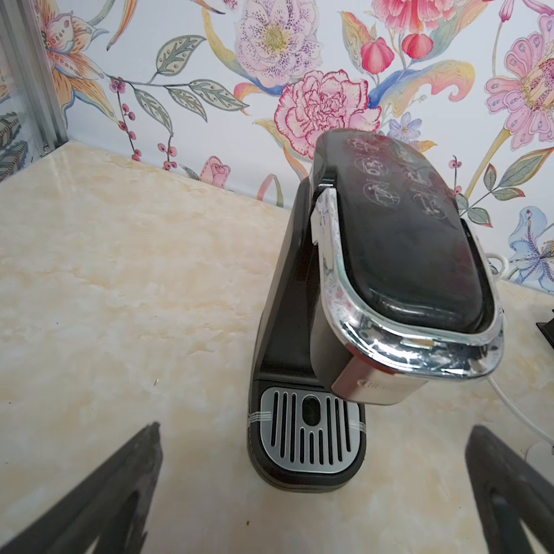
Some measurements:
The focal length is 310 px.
Hey, is the drip tray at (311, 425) within 0.11m of your fingertips right now?
1) No
2) Yes
-> 1
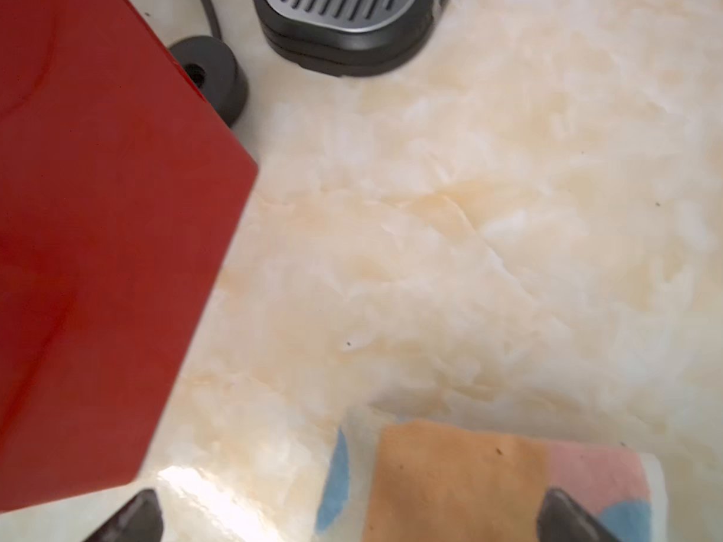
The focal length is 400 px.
Hey, is the red machine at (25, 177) within 0.1m of your fingertips right now?
1) No
2) Yes
-> 1
